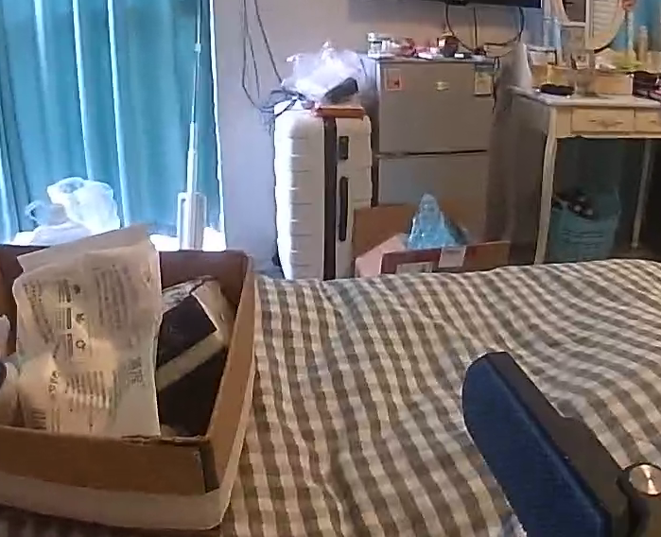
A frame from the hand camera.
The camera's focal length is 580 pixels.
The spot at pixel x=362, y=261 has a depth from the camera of 71.5 inches.
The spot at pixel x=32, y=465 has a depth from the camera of 11.4 inches.
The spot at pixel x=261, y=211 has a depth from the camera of 87.1 inches.
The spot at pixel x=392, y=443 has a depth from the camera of 16.5 inches.
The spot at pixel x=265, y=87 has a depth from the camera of 79.9 inches.
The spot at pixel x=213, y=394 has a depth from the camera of 14.7 inches.
